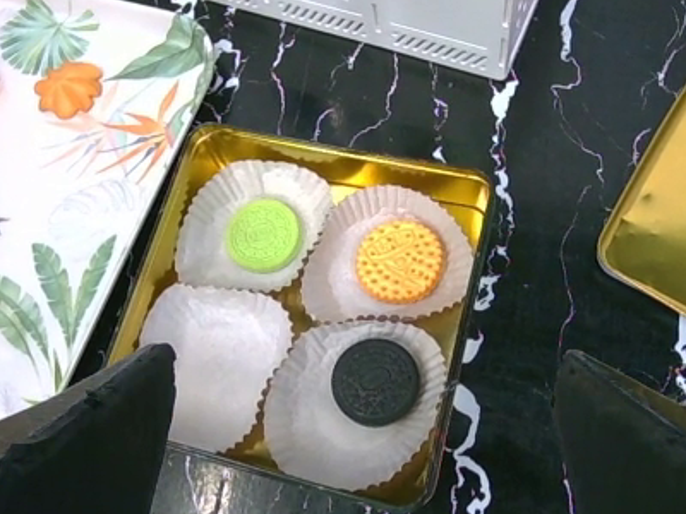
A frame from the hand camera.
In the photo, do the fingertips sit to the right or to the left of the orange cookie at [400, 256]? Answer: left
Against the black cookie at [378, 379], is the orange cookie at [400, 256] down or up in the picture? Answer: up
